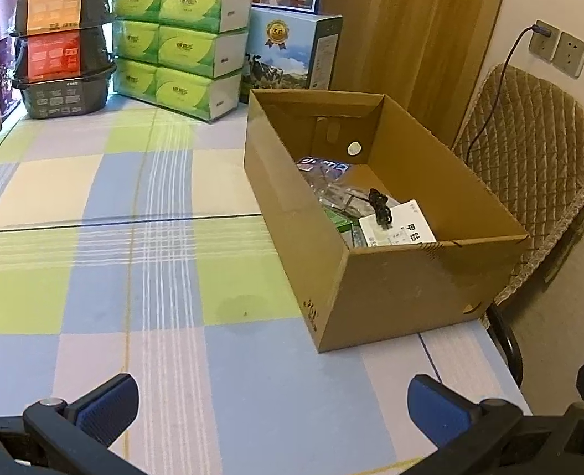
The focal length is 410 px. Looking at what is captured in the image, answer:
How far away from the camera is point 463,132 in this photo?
3.254 ft

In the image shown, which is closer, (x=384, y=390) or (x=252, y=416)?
(x=252, y=416)

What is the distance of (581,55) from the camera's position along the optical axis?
0.674 meters

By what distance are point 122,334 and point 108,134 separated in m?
0.429

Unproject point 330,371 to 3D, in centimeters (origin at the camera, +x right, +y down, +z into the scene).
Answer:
(3.7, 12.4, 37.1)

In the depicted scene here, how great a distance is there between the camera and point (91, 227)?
47.5 cm

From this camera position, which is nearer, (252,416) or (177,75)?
(252,416)

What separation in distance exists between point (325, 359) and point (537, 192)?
0.676m

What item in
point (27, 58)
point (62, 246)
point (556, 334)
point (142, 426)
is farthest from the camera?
point (556, 334)

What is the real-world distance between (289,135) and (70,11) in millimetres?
449

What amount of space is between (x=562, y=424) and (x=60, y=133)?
2.557 feet

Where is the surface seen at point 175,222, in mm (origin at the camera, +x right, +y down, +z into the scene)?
(-146, -20, 504)

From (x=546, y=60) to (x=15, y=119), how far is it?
1.160 meters

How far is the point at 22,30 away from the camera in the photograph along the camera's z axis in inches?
21.68

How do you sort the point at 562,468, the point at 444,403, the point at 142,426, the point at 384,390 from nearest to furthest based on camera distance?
1. the point at 562,468
2. the point at 444,403
3. the point at 142,426
4. the point at 384,390

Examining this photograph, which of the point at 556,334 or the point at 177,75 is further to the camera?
the point at 556,334

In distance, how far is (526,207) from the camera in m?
0.807

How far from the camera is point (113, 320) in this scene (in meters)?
0.377

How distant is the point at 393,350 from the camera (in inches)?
15.74

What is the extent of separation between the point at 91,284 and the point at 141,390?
0.477 feet

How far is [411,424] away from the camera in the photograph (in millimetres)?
335

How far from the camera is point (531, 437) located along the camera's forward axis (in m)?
0.074

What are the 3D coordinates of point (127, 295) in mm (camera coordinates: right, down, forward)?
(-172, 58, 405)
